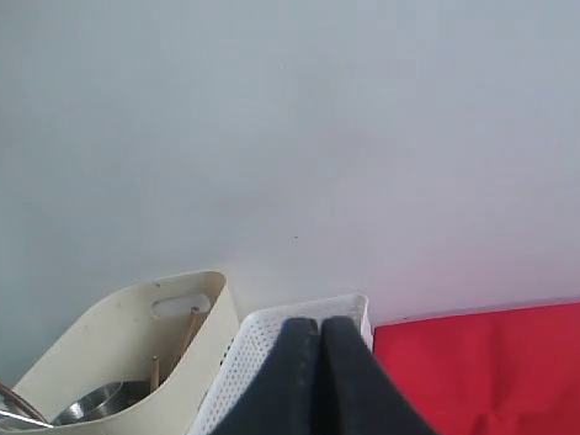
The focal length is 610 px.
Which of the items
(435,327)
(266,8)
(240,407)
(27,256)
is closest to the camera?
(240,407)

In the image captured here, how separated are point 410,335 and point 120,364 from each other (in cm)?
34.0

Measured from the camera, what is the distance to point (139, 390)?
0.641 m

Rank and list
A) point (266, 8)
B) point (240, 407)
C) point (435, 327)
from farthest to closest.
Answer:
1. point (435, 327)
2. point (266, 8)
3. point (240, 407)

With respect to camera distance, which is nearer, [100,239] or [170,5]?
[170,5]

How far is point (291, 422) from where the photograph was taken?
0.265 ft

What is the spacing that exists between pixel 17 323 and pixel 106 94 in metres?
0.353

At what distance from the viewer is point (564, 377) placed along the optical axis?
1.840 ft

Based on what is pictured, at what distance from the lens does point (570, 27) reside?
0.517 m

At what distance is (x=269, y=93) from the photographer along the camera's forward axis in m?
0.607

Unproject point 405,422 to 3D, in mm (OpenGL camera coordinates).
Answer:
(15, -27, -81)

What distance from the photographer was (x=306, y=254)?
67.6 centimetres

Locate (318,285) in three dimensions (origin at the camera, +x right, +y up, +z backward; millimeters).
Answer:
(32, -77, -689)

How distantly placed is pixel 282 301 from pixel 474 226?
9.28 inches

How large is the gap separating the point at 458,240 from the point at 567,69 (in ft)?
0.646

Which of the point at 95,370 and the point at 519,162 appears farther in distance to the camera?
the point at 95,370

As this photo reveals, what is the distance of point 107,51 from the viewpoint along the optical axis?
62.9cm

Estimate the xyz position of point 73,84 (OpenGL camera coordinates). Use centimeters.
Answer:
(-23.0, 14.2, -65.5)

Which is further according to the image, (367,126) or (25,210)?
(25,210)

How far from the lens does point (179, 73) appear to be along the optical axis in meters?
0.621

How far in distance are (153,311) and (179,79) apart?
0.290m

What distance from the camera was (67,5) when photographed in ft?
2.031

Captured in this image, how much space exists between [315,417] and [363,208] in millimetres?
542
